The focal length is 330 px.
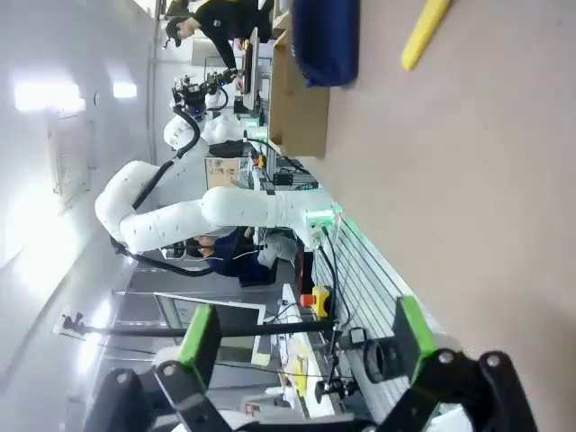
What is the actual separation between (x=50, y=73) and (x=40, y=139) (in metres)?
0.623

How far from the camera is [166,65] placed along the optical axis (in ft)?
16.162

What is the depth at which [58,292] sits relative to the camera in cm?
253.5

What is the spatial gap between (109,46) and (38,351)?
3464 mm

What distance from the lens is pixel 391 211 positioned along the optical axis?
14.45 inches

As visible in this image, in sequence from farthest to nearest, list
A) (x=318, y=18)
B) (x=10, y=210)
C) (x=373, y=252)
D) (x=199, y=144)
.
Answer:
(x=10, y=210) → (x=199, y=144) → (x=373, y=252) → (x=318, y=18)

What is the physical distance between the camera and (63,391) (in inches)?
87.87

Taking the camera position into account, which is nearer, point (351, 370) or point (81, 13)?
point (351, 370)

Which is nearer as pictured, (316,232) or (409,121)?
(409,121)

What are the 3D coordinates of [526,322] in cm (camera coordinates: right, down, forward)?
(16.1, 6.8, 16.9)

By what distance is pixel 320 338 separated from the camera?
911 millimetres

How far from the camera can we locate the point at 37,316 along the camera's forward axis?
79.80 inches

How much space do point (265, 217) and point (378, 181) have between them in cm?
56.4

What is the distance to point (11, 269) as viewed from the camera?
1.733 m

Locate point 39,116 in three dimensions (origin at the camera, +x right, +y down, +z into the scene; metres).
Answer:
(-2.061, -0.877, 2.012)

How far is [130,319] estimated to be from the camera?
3757 millimetres

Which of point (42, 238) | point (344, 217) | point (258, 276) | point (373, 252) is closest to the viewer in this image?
point (373, 252)

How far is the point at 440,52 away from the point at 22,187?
2.727 m

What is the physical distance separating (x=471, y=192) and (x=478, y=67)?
10.3cm

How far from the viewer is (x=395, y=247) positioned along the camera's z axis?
1.167 feet

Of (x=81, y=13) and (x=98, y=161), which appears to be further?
(x=98, y=161)

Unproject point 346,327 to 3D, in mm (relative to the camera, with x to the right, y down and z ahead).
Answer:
(164, 296, 870)

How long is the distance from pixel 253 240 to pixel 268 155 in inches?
33.63
